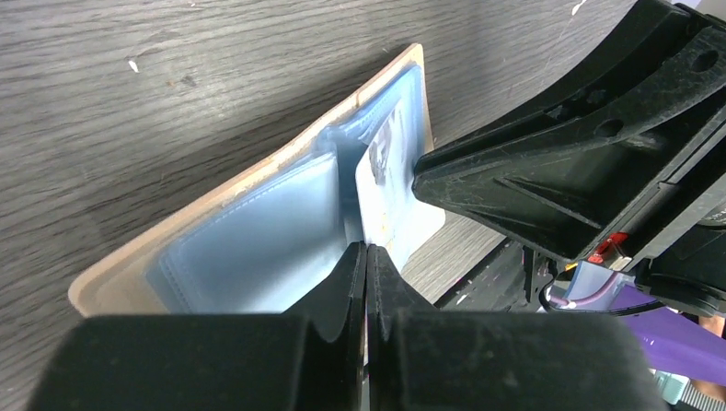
Which is closest to the camera between point x=325, y=180 and point x=198, y=29? -> point x=198, y=29
Which is closest to the camera between point x=443, y=22 and point x=716, y=238? -> point x=443, y=22
I'd like the distance from the camera to point x=605, y=140. Measure in inches. Just the number. -> 5.5
Please report the distance between the lens and point x=328, y=150. Measure in inches. Just the number. -> 6.0
How far off is point x=317, y=96 from whoever took this picture? Measure in inches. Just the number. -> 6.0
how far point x=325, y=180 from point x=198, y=29
Measure in inches. Just the number. -> 2.6
Any idea how far point x=328, y=150 is from point x=317, y=96? Measure in inches. Just the number. -> 0.8
